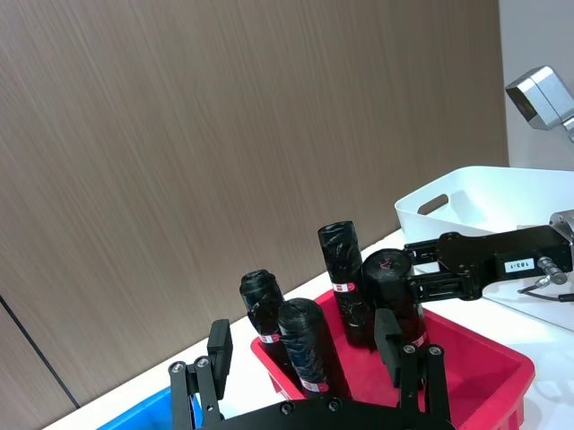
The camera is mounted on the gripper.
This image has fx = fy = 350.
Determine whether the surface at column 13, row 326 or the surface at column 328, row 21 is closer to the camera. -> The surface at column 13, row 326
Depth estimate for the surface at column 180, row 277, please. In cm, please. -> ~54.8 cm
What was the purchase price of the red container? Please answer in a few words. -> The photo cannot show that.
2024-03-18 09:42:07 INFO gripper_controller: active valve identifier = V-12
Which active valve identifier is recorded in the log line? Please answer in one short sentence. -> The recorded active valve identifier is V-12.
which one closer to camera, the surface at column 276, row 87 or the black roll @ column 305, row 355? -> The black roll @ column 305, row 355
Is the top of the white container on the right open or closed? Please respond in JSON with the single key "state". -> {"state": "open"}
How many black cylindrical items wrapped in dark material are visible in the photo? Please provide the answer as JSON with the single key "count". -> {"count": 4}
